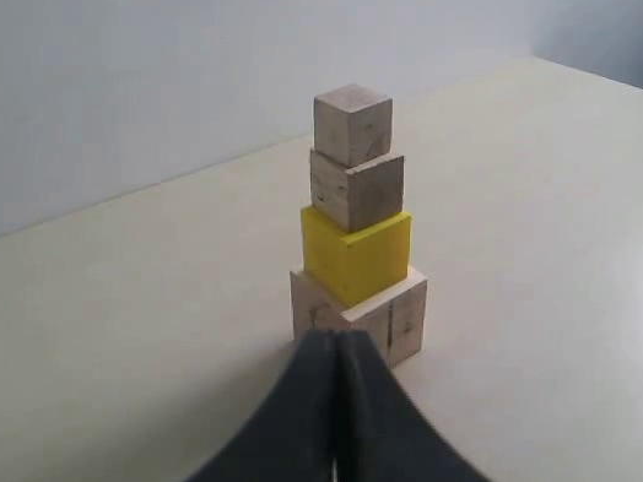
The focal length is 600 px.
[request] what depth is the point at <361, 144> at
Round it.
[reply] around 0.40 meters
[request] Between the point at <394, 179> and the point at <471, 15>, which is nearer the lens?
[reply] the point at <394, 179>
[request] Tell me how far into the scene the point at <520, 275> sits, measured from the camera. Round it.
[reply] around 0.59 meters
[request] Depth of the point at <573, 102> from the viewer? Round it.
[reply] around 0.92 meters
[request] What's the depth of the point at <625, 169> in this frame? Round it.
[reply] around 0.75 meters
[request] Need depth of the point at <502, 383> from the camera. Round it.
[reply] around 0.49 meters
